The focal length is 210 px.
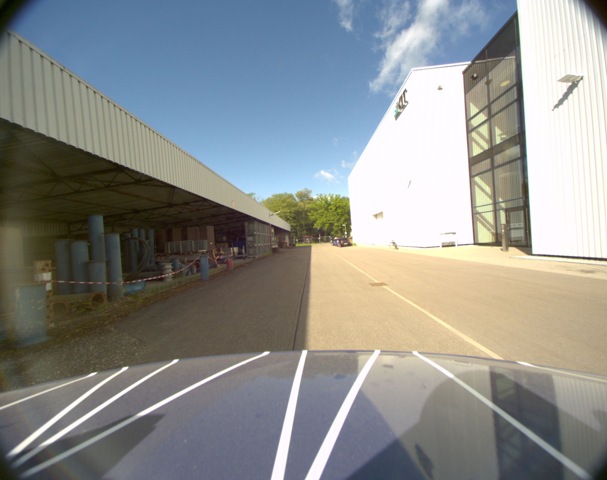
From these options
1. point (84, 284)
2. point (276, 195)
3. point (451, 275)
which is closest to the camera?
point (84, 284)

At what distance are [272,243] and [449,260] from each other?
20.8 m

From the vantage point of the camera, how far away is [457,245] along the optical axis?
16503 millimetres

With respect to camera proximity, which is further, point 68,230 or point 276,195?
point 276,195

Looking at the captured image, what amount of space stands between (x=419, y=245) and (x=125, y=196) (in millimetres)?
21726

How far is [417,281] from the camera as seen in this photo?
7573mm

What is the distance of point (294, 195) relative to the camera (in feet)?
211

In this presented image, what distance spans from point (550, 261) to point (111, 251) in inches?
589

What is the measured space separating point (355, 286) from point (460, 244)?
14.4 meters

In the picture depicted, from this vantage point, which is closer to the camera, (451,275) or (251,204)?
(451,275)

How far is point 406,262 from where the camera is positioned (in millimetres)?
11934

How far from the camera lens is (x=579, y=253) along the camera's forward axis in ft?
23.6

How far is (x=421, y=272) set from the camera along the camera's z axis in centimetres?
890

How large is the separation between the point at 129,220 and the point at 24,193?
9.60 meters

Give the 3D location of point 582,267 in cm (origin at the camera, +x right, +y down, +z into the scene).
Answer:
(909, 89, 690)

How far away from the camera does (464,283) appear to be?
6.62 metres

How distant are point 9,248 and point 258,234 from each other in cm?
1463

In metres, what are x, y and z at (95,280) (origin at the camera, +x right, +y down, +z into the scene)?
(-5.38, 1.05, 5.61)

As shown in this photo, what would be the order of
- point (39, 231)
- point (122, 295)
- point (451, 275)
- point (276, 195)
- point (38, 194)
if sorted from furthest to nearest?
point (276, 195) → point (39, 231) → point (38, 194) → point (451, 275) → point (122, 295)

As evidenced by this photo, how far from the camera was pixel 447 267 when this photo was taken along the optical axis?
9437 mm

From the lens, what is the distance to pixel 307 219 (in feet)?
230

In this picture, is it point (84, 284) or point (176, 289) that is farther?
point (176, 289)

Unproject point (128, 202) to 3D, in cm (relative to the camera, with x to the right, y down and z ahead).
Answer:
(-1203, -254, 1494)
